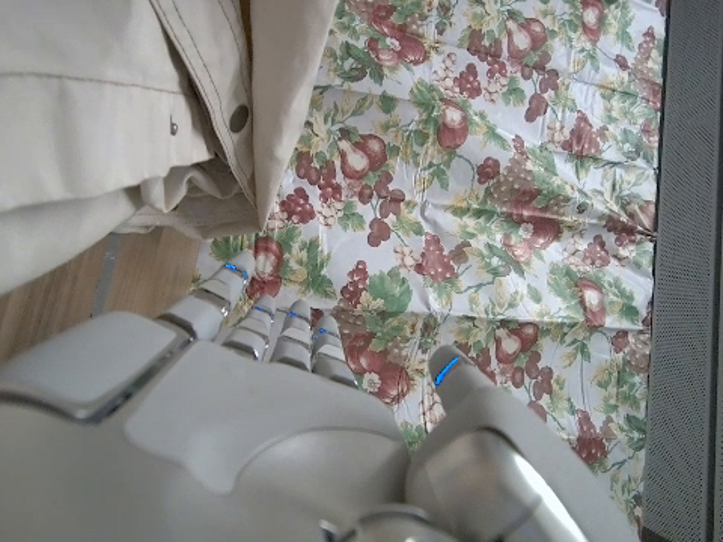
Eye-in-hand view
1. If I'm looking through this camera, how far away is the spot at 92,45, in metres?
It's 0.096 m away.
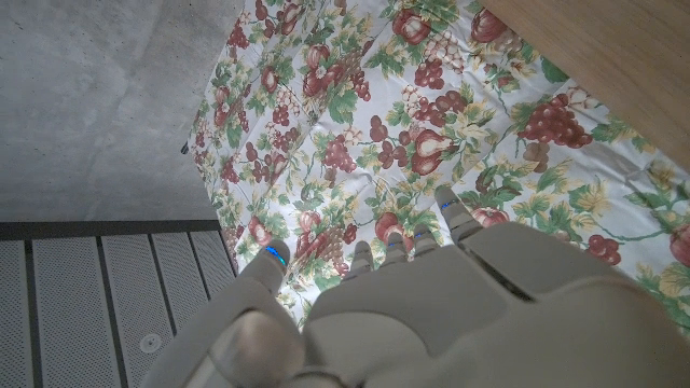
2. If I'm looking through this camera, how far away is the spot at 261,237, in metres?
It's 0.707 m away.
